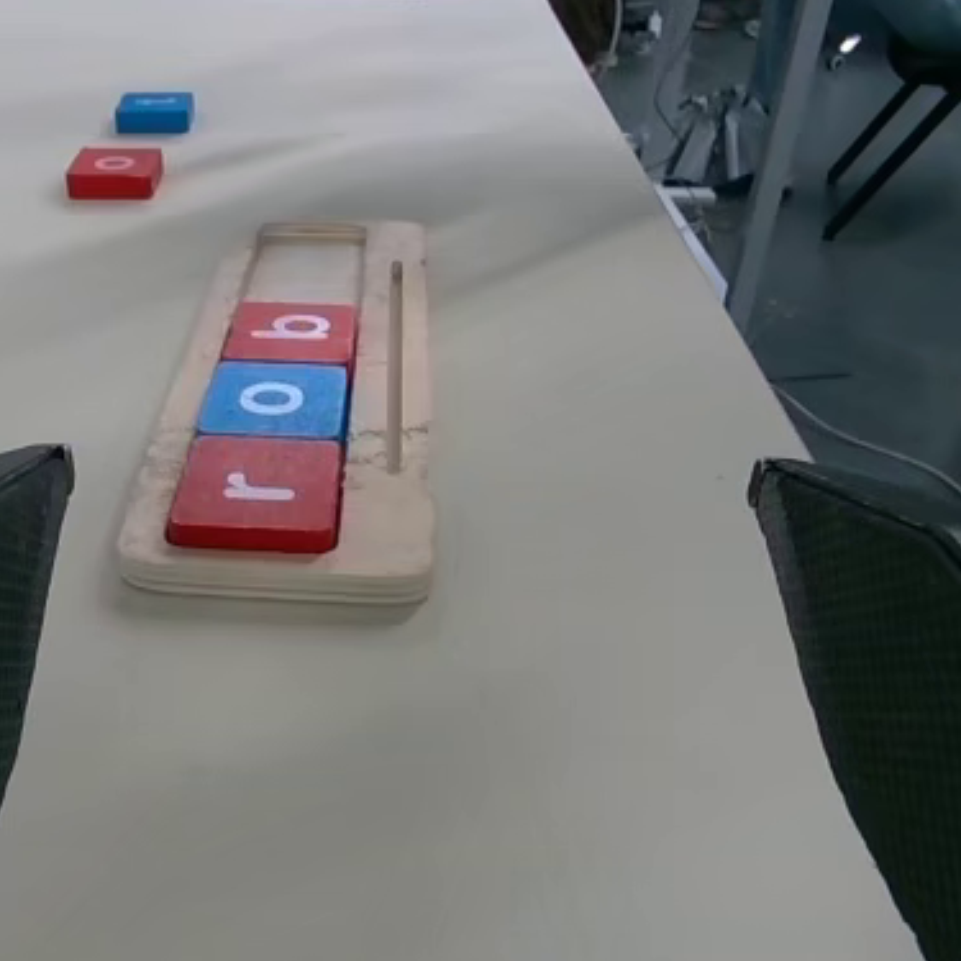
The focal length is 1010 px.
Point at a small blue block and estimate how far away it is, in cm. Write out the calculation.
Position in the image: (257, 401)
Endpoints: (207, 397), (345, 403)
Size in pixels = sqrt((345 - 207)^2 + (403 - 397)^2) = 138 px
Actual size ≈ 2.9 cm
Depth = focal length * actual size / size in pixels = 1010 * 2.9 / 138 = 21.2 cm
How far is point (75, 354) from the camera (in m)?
0.26
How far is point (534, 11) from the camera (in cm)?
60.0
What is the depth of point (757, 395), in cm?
24.4
